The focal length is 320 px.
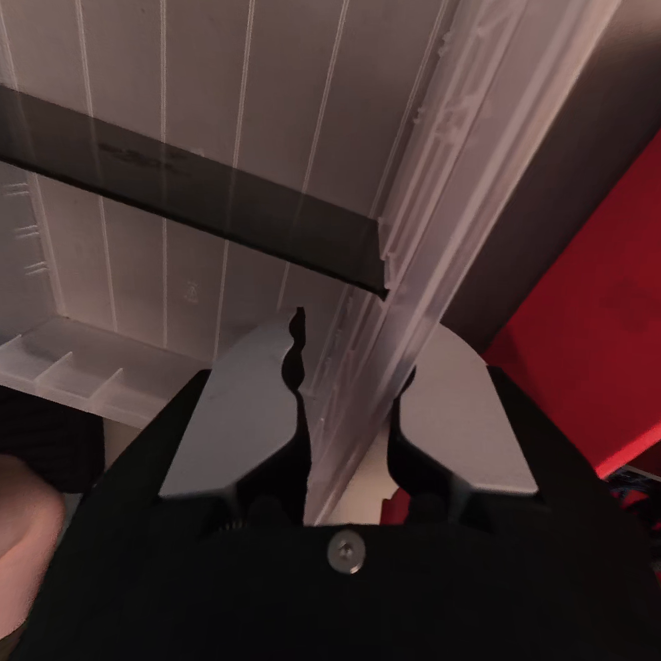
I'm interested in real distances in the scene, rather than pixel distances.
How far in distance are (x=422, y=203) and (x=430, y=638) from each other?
9.5cm

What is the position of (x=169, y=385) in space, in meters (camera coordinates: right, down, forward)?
(-0.100, 0.034, 0.210)

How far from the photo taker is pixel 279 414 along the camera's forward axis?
0.263 feet

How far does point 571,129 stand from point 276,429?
158mm

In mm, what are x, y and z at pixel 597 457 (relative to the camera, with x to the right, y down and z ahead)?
(72, 34, 83)

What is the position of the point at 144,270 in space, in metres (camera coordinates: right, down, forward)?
(-0.109, -0.036, 0.199)

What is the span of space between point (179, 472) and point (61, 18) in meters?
0.189

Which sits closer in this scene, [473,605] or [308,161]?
[473,605]

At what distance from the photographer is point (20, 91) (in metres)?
0.154

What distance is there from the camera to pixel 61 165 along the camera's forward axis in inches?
4.04

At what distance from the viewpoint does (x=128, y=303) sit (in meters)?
0.215

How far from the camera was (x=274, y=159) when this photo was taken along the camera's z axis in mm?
151

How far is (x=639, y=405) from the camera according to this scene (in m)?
0.077

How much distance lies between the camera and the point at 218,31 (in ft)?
0.426

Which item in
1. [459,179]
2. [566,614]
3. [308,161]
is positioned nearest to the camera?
[566,614]

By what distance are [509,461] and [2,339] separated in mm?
259

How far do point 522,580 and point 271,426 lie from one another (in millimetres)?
54

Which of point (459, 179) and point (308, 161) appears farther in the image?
point (308, 161)

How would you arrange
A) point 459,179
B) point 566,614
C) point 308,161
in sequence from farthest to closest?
point 308,161, point 459,179, point 566,614

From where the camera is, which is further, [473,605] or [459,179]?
[459,179]

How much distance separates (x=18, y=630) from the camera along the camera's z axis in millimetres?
331

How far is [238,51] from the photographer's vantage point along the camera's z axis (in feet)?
0.433

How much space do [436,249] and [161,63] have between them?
15.2 centimetres
